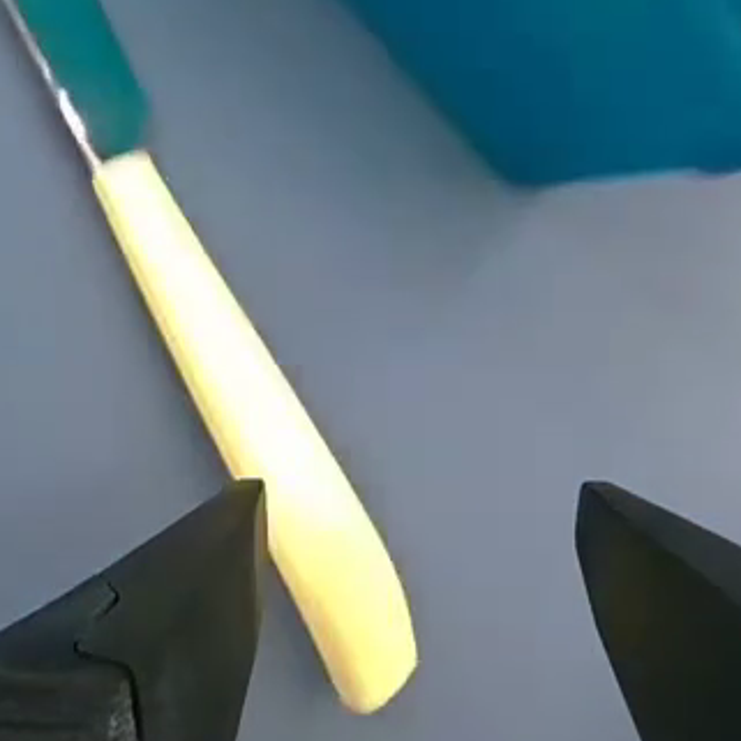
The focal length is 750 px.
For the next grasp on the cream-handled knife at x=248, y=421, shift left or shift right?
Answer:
My answer: left.
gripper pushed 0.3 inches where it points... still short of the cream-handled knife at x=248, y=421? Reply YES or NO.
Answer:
YES
